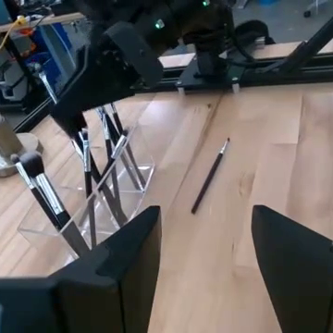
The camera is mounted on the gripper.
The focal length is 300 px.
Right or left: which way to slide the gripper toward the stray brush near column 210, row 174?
right
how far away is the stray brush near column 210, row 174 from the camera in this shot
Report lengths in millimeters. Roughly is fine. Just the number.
391
